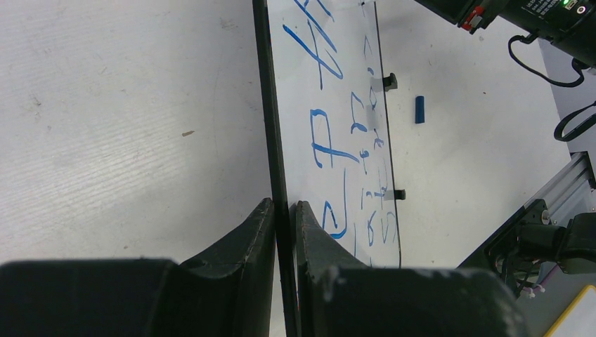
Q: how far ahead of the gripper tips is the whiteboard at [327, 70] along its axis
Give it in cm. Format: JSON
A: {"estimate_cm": 10.4}
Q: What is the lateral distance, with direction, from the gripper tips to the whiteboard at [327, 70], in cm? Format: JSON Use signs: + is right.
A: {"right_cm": 2.5}
